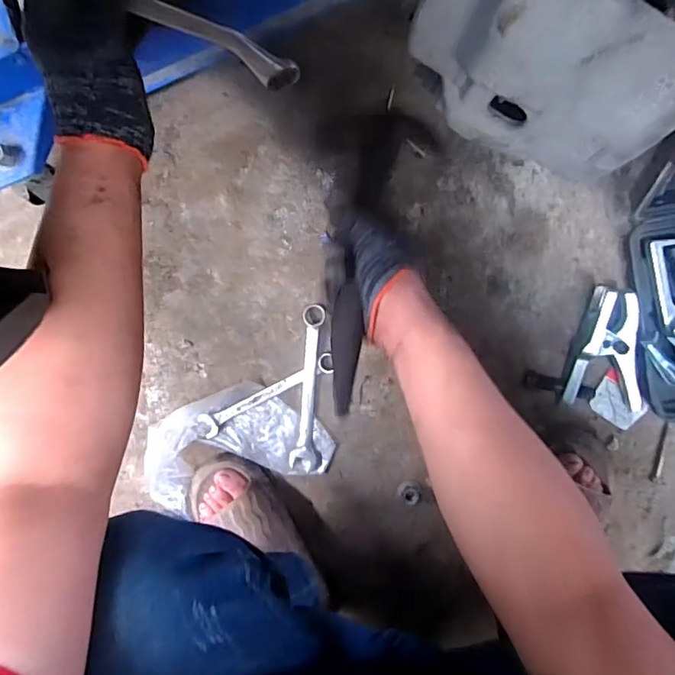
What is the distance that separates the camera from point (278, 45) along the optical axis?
64.0 cm

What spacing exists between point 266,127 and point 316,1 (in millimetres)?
160

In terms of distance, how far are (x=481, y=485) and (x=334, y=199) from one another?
1.363 feet

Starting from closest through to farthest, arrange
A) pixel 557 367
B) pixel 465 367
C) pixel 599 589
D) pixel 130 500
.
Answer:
pixel 599 589
pixel 465 367
pixel 557 367
pixel 130 500

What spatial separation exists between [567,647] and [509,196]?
1.633 ft

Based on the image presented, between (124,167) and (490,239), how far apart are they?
0.443 metres

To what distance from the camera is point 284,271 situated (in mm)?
669

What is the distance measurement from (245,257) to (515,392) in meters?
0.387

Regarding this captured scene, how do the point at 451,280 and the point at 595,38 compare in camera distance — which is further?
the point at 451,280

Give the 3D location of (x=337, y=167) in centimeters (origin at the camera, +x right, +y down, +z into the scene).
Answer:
(0.0, -21.5, 64.3)

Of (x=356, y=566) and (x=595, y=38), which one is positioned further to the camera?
(x=356, y=566)

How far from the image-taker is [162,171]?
2.218 feet

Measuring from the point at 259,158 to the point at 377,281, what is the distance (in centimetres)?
32.1

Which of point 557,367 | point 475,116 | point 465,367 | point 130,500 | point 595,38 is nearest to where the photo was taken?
point 595,38

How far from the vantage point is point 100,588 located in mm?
293

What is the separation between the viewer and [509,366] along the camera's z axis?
2.097ft

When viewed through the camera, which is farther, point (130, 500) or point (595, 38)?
point (130, 500)

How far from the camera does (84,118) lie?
33.8cm

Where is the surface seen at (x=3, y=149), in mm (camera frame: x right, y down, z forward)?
(-392, -221, 595)

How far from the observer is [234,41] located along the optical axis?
427mm

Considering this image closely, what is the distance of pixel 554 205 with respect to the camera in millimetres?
630

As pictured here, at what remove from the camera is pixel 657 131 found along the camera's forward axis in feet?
0.811

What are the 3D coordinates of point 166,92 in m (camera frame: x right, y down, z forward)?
(-0.227, -0.324, 0.672)
